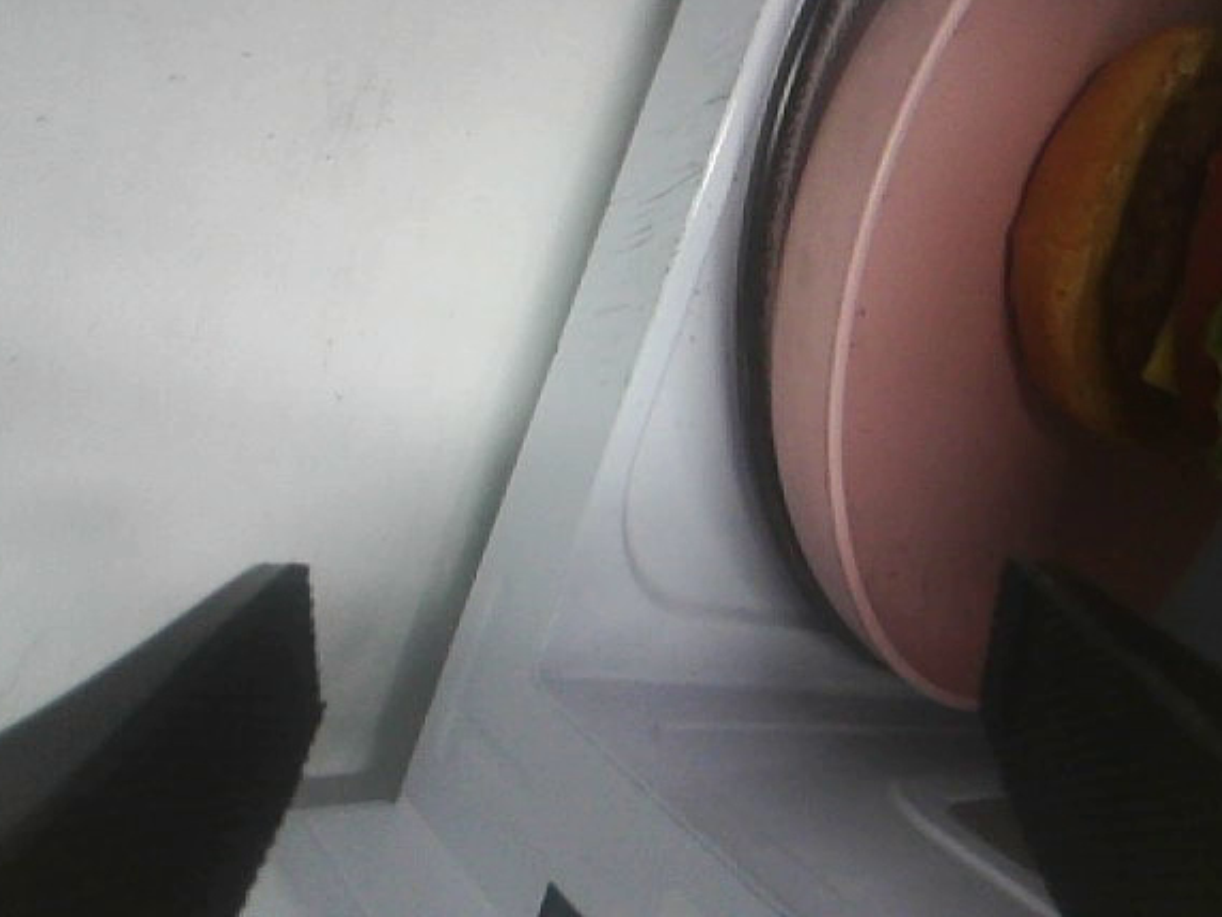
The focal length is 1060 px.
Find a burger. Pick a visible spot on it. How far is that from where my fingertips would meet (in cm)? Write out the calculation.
Where the fingertips would meet: at (655, 641), depth ≈ 12.0 cm
Burger: at (1171, 274), depth ≈ 23.5 cm
Ahead = object depth - fingertip depth = 23.5 - 12.0 = 11.5 cm
Right of the fingertips ≈ 11.3 cm
Down from the fingertips ≈ -5.1 cm
Distance = sqrt(ahead^2 + right^2 + down^2) = sqrt(11.5^2 + 11.3^2 + (-5.1)^2) = 16.9 cm
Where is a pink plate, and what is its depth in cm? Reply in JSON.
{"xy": [930, 469], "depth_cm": 26.3}
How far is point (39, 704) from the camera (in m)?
0.203
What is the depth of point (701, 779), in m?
0.193
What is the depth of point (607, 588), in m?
0.220
